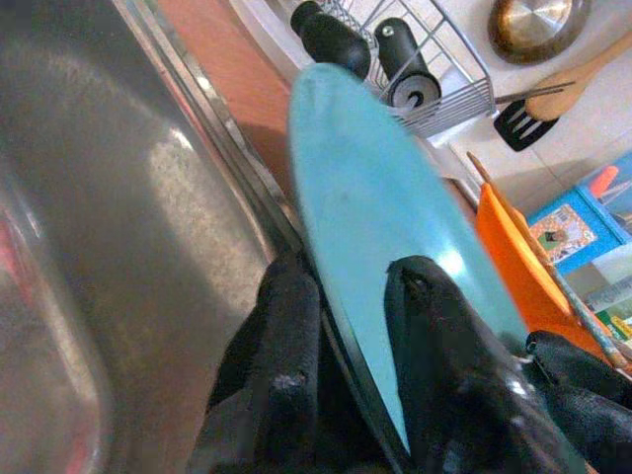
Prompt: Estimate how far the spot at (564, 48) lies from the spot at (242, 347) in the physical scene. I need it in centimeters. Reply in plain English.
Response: From the spot at (242, 347) to the spot at (564, 48) it is 76.0 cm.

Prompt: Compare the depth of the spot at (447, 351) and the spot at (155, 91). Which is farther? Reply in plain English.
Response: From the camera's viewpoint, the farther of the spot at (447, 351) and the spot at (155, 91) is the spot at (155, 91).

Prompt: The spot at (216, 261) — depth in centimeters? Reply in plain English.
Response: The range from the camera to the spot at (216, 261) is 18.5 cm.

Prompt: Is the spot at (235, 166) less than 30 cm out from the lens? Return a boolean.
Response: True

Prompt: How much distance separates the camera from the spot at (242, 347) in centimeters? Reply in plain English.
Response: The spot at (242, 347) sits 6.8 cm from the camera.

